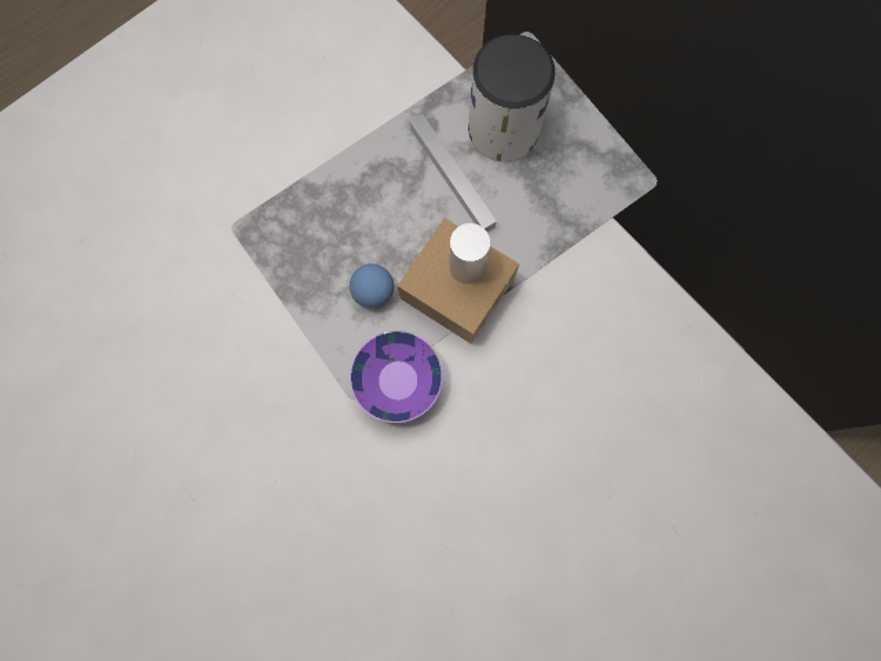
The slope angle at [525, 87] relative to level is 0°.
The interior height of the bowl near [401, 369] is 28 millimeters.
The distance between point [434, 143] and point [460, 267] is 171 millimeters.
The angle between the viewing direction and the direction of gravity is 13°.
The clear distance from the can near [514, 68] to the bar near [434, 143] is 29 millimeters.
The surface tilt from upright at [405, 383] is 90°.
